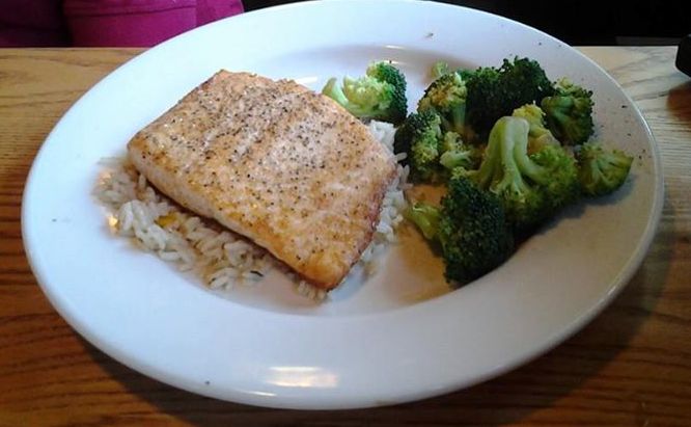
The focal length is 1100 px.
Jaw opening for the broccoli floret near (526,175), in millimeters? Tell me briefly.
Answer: 43mm, roughly.
